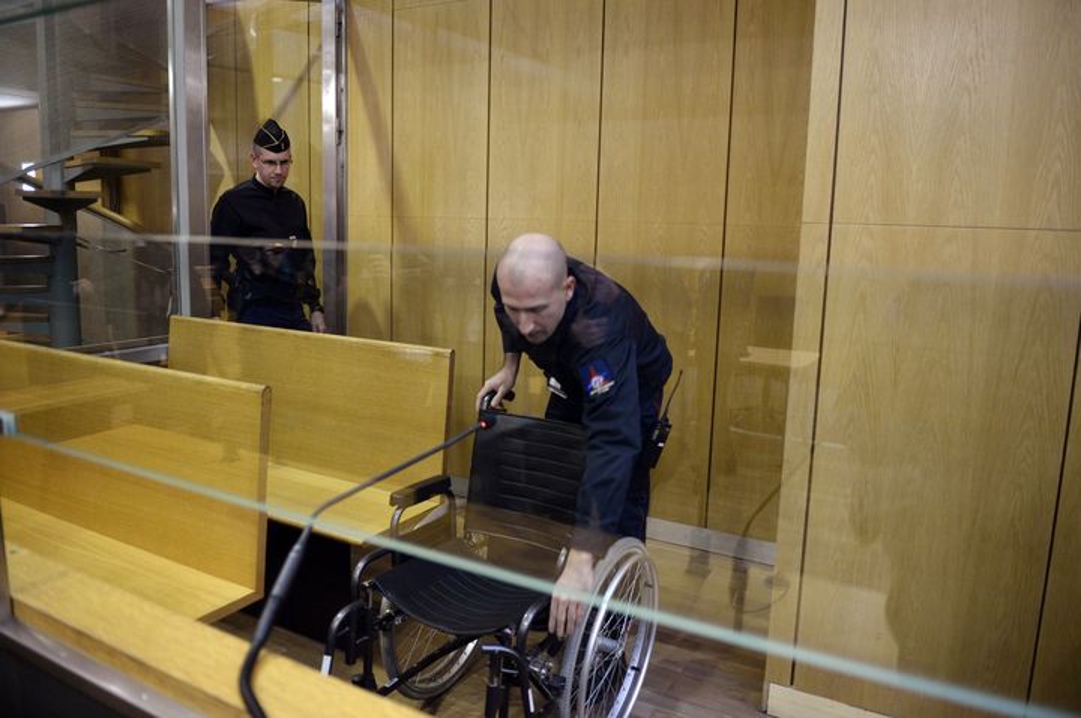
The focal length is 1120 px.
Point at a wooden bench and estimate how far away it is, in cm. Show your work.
Pixel: (328, 440)
Edges: (304, 332), (349, 600)
Span in the image = √((349 − 304)² + (600 − 332)²) = 272 px
True span ≈ 85.6 cm
Depth = focal length × true span / span in the image = 1120 × 85.6 / 272 = 352.5 cm
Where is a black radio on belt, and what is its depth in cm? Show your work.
Pixel: (661, 430)
Edges: (649, 466), (680, 370)
Span in the image = √((680 − 649)² + (466 − 370)²) = 101 px
True span ≈ 30.5 cm
Depth = focal length × true span / span in the image = 1120 × 30.5 / 101 = 338.2 cm
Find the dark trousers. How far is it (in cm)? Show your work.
Pixel: (640, 466)
Edges: (578, 401), (644, 540)
Span in the image = √((644 − 578)² + (540 − 401)²) = 154 px
True span ≈ 43.0 cm
Depth = focal length × true span / span in the image = 1120 × 43.0 / 154 = 312.7 cm
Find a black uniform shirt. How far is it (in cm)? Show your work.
Pixel: (599, 382)
Edges: (578, 262), (614, 532)
Span in the image = √((614 − 578)² + (532 − 262)²) = 272 px
True span ≈ 70.2 cm
Depth = focal length × true span / span in the image = 1120 × 70.2 / 272 = 289.1 cm
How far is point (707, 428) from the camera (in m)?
4.379
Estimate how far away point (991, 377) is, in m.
2.994
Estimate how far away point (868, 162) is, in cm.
312.3
